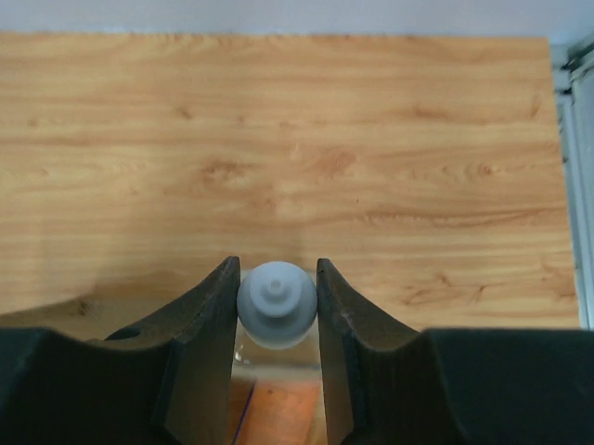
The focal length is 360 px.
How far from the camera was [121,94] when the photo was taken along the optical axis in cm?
36.4

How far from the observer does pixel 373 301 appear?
0.353 m

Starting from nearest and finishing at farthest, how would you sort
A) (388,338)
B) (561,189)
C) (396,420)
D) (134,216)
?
1. (396,420)
2. (388,338)
3. (134,216)
4. (561,189)

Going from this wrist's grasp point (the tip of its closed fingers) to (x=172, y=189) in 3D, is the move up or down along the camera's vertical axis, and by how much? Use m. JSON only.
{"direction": "up", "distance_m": 0.050}

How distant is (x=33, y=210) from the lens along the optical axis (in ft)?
1.132

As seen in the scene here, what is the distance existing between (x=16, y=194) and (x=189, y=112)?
0.185 m

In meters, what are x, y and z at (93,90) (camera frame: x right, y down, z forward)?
(-0.204, -0.132, 0.363)

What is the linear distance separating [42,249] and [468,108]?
1.489 feet

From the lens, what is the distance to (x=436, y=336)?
0.034 meters

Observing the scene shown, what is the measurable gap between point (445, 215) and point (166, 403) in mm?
355

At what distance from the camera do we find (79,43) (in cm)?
36.8

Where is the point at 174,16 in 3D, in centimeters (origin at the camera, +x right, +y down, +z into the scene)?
(-11.8, -20.1, 35.2)

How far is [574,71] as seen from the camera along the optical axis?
419mm

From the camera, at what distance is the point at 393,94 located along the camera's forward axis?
38.0 cm

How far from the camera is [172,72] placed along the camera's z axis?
0.369 m

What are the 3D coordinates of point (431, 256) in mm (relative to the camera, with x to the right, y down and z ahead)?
(137, 36, 361)

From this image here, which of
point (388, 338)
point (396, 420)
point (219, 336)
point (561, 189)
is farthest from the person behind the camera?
point (561, 189)

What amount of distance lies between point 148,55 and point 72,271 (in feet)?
0.752

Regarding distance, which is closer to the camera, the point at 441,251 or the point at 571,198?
the point at 441,251

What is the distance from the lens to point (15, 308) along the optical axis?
1.094 ft

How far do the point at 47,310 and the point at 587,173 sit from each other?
587 millimetres

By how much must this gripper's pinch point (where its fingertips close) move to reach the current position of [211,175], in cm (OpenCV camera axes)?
(-7.6, -6.4, 21.0)

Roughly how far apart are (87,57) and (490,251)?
1.502 feet

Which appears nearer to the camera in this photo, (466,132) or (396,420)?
(396,420)

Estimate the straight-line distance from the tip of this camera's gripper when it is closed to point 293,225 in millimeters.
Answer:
209

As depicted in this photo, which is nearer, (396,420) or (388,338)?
(396,420)

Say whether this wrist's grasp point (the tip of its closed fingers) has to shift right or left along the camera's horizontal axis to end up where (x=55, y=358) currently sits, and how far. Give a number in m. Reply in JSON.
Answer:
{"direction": "left", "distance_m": 0.019}
